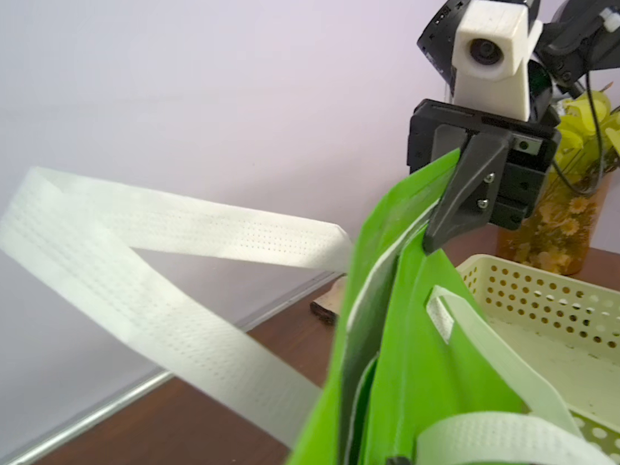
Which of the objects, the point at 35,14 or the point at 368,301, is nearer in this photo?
the point at 368,301

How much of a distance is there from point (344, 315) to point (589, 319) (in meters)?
0.45

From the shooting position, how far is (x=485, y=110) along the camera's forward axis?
24.7cm

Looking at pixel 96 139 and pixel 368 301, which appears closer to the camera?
pixel 368 301

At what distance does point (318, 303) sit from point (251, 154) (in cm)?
21.6

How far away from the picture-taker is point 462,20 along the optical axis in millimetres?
194

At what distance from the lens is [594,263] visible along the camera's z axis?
0.61 metres

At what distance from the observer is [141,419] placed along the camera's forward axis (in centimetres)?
40.7

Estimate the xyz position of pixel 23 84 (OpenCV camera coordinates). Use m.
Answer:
(-0.240, -0.117, 0.347)

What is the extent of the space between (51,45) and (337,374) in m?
0.40

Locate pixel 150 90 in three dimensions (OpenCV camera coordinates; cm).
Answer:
(-16.3, -13.7, 41.5)

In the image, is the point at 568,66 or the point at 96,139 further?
the point at 96,139

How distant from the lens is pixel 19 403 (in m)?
0.39

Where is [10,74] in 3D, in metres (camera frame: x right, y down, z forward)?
(-0.245, -0.121, 0.340)

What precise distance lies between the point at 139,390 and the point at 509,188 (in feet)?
1.43

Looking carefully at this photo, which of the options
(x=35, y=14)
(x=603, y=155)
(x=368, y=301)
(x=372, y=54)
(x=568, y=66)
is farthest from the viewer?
(x=372, y=54)

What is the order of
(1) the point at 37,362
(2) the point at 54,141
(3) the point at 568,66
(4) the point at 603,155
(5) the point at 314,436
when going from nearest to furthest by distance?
(5) the point at 314,436 < (3) the point at 568,66 < (2) the point at 54,141 < (1) the point at 37,362 < (4) the point at 603,155

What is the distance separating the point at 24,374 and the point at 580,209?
0.74 m

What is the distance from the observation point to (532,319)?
1.501 ft

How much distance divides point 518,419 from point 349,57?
588 millimetres

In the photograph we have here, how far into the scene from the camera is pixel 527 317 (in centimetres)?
46.1

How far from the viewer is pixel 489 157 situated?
0.732 feet

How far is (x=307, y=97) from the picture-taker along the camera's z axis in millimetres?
559
